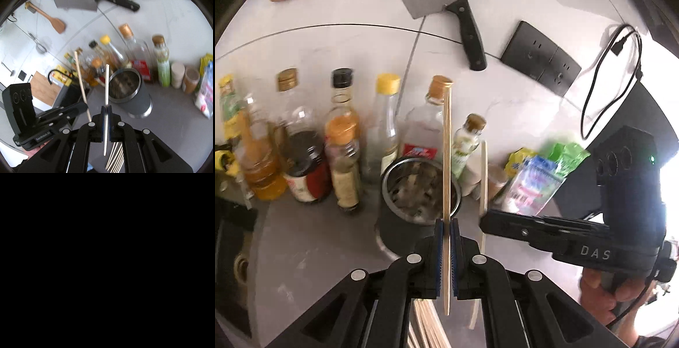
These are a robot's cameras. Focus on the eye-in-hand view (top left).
- distance from camera to the pale chopstick at pixel (106,85): 4.6 inches
- estimated depth of point (139,135): 2.6 inches
- direct distance the pale chopstick at pixel (106,85)–point (139,135): 3.1 inches
- more distant of point (66,31) / point (155,32): point (66,31)
- distance from camera to point (137,50): 7.7 inches
- closer: point (133,122) or point (102,20): point (102,20)
